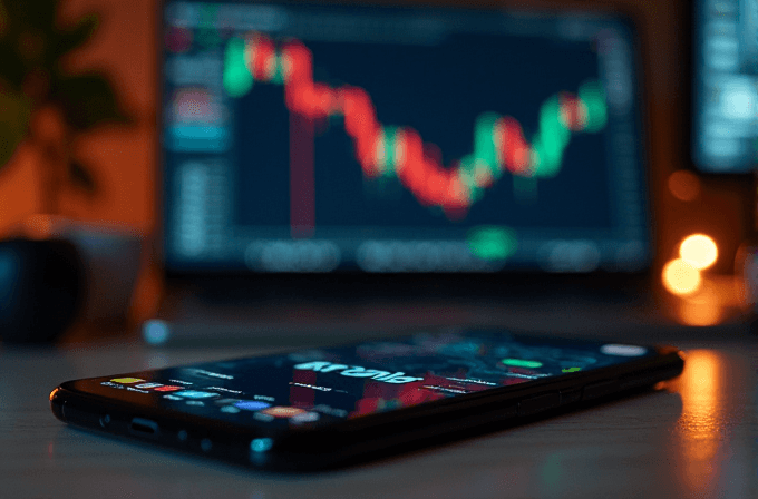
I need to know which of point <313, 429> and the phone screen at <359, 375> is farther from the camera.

The phone screen at <359, 375>.

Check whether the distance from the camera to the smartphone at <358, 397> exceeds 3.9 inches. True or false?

True.

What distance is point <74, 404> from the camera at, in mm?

231 millimetres.

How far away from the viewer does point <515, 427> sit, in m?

0.238 metres.

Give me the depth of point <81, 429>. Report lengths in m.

0.234 metres.

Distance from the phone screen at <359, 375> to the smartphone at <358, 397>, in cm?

2.6 centimetres.

